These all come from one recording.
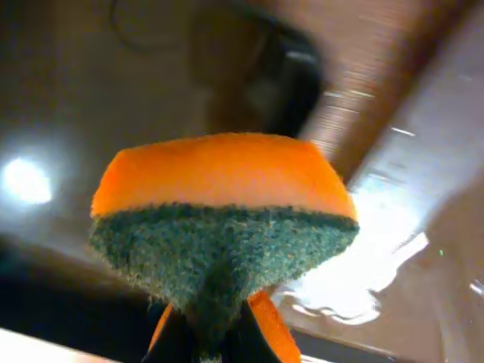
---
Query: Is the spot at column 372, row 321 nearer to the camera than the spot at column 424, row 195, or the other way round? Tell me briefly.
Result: Closer: the spot at column 424, row 195
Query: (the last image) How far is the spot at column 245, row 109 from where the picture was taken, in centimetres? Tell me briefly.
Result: Looks like 18.8cm.
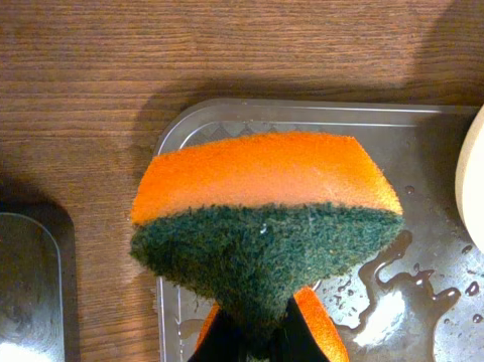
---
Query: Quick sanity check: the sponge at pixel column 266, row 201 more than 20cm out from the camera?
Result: no
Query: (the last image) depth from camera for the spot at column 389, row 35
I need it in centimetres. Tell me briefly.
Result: Roughly 22.3cm.
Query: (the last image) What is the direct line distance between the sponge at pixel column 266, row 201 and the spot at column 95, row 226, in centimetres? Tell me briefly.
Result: Approximately 20.0cm.
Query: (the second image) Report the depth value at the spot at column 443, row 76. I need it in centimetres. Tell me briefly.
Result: The camera is 23.3cm from the spot at column 443, row 76.
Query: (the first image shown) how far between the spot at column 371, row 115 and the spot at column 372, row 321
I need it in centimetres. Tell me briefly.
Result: My estimate is 19.0cm.
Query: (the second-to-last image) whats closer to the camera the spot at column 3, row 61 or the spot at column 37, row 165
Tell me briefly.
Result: The spot at column 3, row 61, by the look of it.
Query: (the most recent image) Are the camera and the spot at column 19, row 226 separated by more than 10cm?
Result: yes
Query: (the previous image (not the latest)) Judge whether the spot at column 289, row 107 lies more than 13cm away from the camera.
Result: yes
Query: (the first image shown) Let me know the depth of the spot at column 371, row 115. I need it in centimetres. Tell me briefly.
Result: The camera is 19.2cm from the spot at column 371, row 115.
